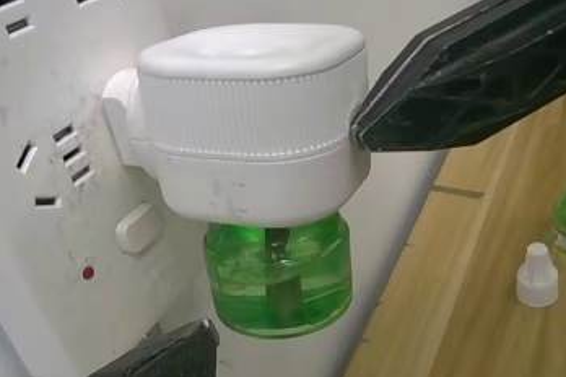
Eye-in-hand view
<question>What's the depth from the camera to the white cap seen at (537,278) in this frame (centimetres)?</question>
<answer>41.9</answer>
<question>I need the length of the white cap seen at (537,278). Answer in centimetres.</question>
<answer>4.3</answer>
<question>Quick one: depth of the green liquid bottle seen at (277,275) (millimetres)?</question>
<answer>169</answer>
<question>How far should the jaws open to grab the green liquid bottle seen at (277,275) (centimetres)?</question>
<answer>4.0</answer>
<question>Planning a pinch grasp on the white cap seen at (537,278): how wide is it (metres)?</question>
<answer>0.027</answer>
